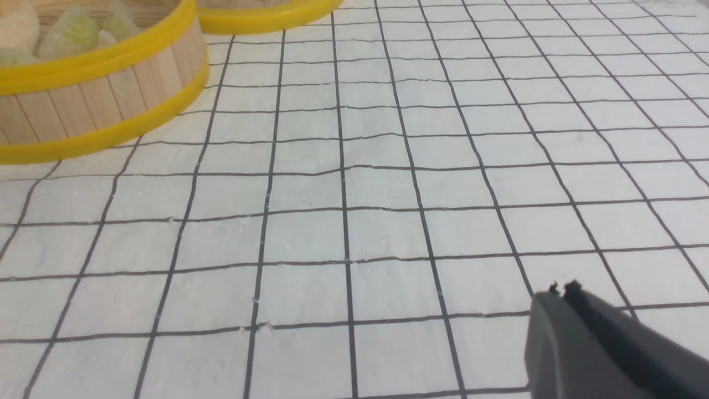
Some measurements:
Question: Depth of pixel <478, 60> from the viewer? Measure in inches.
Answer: It's about 17.8 inches away.

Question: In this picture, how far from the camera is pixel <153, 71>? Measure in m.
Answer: Estimated at 0.355 metres.

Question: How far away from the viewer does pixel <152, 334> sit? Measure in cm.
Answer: Close to 24.7 centimetres.

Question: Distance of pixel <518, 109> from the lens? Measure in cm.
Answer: 39.5 centimetres or so.

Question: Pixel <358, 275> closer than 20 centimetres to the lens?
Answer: nope

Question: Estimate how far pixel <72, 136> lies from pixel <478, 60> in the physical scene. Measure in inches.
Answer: It comes to 13.0 inches.

